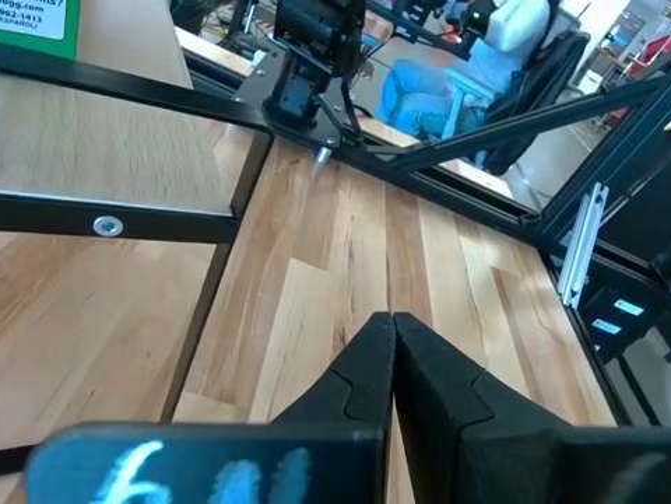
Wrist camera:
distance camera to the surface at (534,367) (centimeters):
39.1
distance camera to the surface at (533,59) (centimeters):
171.2
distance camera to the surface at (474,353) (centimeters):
37.4
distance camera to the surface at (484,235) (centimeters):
54.8
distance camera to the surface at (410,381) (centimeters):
8.3
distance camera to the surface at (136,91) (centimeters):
10.7
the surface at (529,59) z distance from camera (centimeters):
171.8
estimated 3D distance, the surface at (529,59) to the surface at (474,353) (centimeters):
170.3
